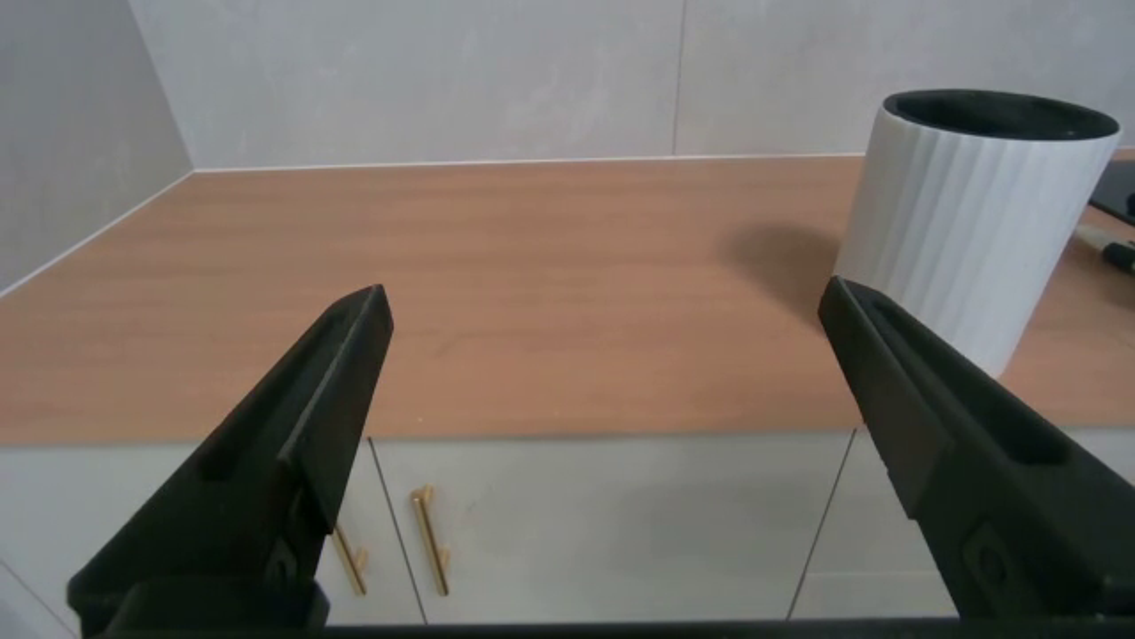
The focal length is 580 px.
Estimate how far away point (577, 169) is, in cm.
90.6
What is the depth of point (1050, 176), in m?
0.377
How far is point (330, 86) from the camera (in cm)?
86.6
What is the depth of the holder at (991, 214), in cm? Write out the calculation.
True span ≈ 15.5 cm
Opposite edges: (868, 153), (1063, 251)
Span in the image = sqrt((1063 - 868)^2 + (251 - 153)^2) = 218 px
Depth = focal length * true span / span in the image = 580 * 15.5 / 218 = 41.2 cm
